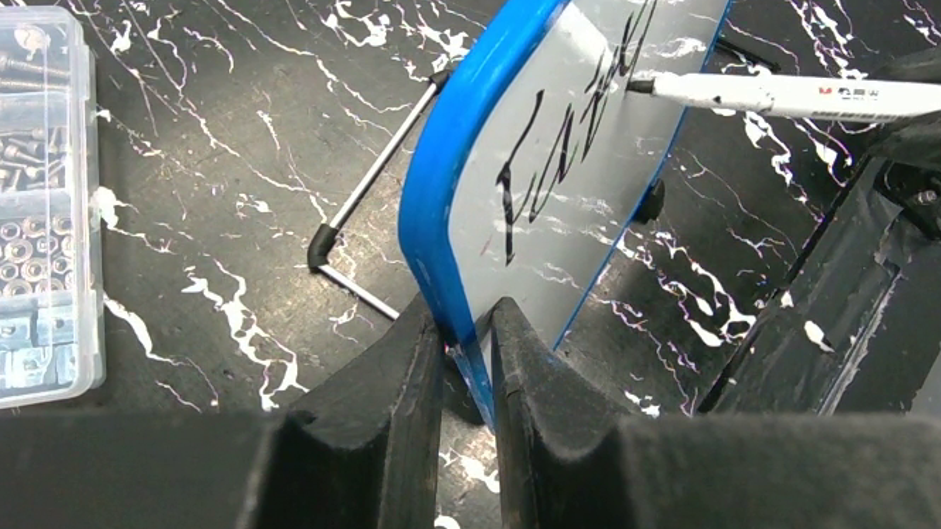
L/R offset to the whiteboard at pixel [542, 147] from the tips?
1.5 centimeters right.
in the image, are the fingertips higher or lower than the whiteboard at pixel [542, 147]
Lower.
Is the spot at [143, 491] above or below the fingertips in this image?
Below.
